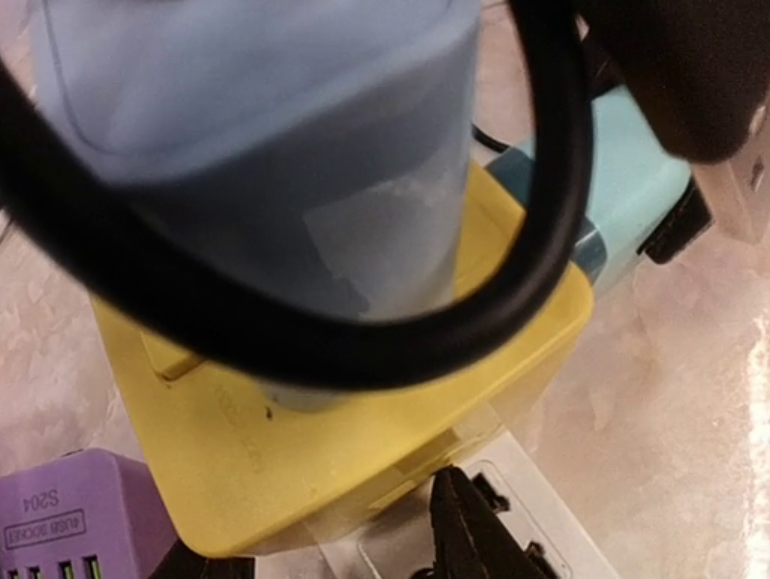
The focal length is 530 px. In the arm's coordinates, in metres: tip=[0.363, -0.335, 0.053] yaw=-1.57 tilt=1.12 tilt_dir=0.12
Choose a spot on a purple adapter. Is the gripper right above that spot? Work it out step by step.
Purple adapter: at (81, 521)
Going straight down, the gripper lands at: (343, 491)
Offset right in the picture: about -0.075 m
Offset up in the picture: about -0.008 m
Picture right, in the arm's axes = (cos(yaw), sin(yaw)) = (cos(-1.57), sin(-1.57)) = (0.001, -1.000)
Picture up, in the arm's axes = (-sin(yaw), cos(yaw)) = (1.000, 0.001)
Move = offset right * picture right + offset up * picture up = -0.075 * (0.001, -1.000) + (-0.008) * (1.000, 0.001) = (-0.008, 0.075) m
Target = tip + move = (0.363, -0.335) + (-0.008, 0.075) = (0.355, -0.260) m
Length of the move = sqrt((-0.008)^2 + 0.075^2) = 0.075 m
Lined up (within 0.02 m)? 0.075 >= 0.02, so no
